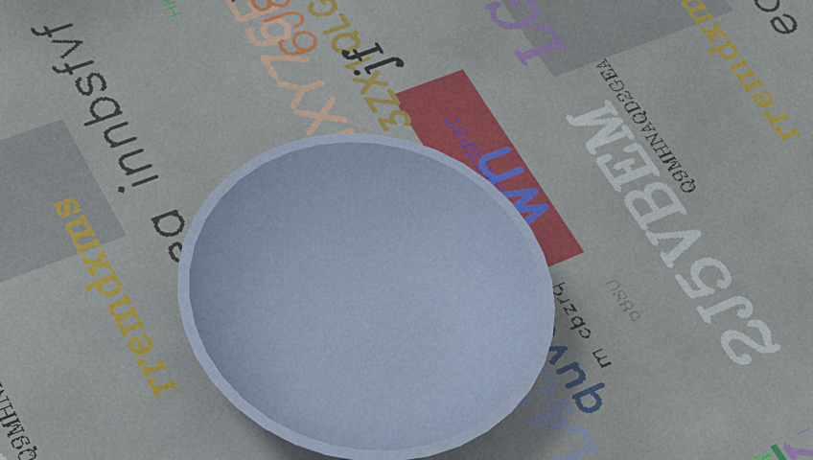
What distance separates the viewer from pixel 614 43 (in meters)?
0.612

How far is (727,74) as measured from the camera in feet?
2.008

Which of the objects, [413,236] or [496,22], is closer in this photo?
[413,236]

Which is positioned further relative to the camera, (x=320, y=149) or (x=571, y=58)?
(x=571, y=58)

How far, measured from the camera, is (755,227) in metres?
0.583

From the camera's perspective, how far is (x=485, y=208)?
0.545 m

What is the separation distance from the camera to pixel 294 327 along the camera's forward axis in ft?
1.762

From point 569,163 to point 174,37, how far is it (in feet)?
0.395

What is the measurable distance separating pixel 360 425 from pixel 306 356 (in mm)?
25

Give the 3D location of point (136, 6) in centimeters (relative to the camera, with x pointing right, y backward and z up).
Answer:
(-7.9, -59.1, 6.6)

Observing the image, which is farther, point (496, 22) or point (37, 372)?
point (496, 22)

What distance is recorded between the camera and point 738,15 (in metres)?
0.625

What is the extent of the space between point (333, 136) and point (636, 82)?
0.355 ft

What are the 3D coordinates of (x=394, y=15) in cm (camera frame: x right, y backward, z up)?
(-0.4, -60.4, 6.4)

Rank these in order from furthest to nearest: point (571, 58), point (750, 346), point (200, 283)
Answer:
1. point (571, 58)
2. point (750, 346)
3. point (200, 283)

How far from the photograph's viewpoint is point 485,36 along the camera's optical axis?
0.605 meters

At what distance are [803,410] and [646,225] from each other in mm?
69

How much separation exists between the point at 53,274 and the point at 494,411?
0.125 m

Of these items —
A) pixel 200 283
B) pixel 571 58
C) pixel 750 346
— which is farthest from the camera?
pixel 571 58

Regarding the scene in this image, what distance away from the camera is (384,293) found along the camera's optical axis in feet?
1.794

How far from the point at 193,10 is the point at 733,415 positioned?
19.6 cm

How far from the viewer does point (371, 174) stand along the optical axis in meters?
0.551

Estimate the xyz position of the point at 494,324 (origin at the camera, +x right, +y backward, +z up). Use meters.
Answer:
(0.023, -0.539, -0.025)
